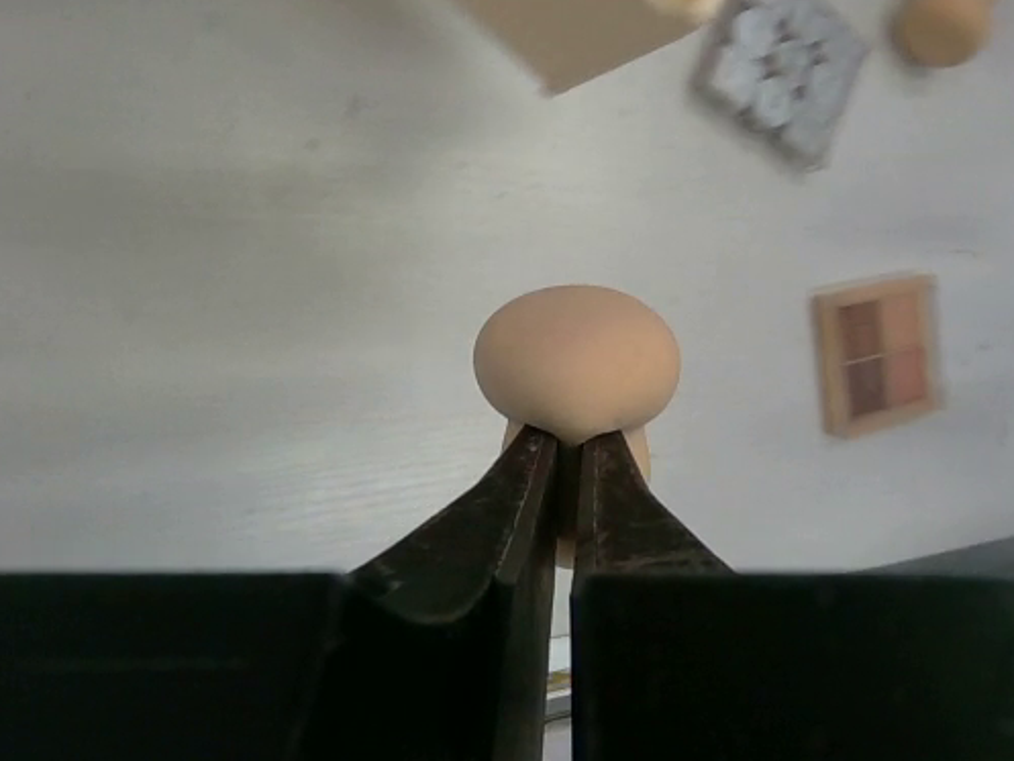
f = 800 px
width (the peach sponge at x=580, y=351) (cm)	4
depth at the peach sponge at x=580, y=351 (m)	0.13
